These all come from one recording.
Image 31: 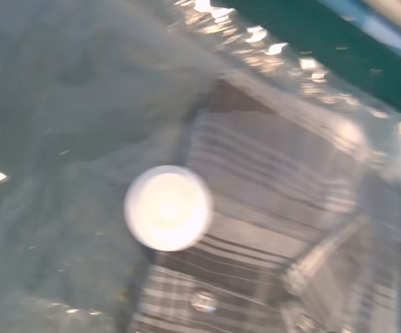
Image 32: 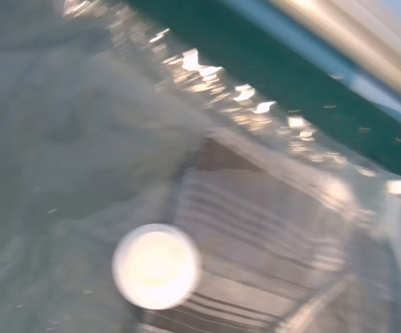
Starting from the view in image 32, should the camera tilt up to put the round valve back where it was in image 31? no
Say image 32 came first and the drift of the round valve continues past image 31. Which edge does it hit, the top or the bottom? the top
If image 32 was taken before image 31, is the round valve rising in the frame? yes
